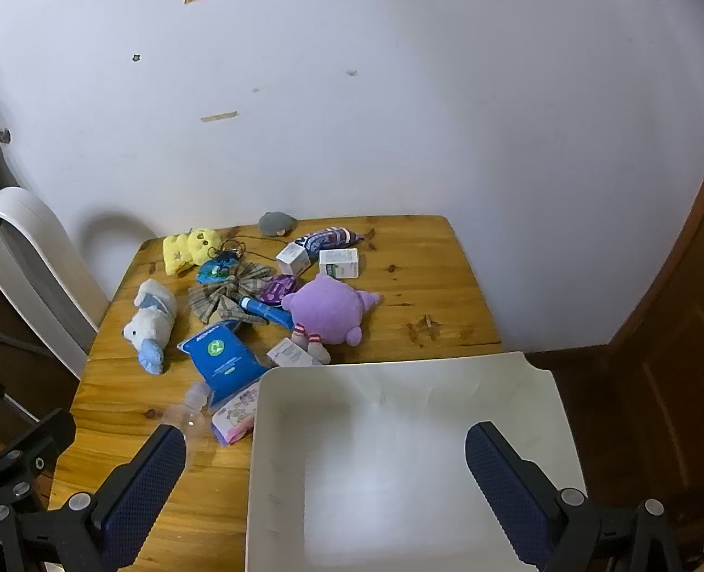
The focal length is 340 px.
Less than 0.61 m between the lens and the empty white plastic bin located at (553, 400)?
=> Yes
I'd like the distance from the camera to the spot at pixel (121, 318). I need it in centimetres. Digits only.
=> 50.4
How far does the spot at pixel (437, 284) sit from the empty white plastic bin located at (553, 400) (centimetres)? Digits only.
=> 27.7
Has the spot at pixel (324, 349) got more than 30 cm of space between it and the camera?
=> Yes
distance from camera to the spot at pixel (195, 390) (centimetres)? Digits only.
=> 38.8
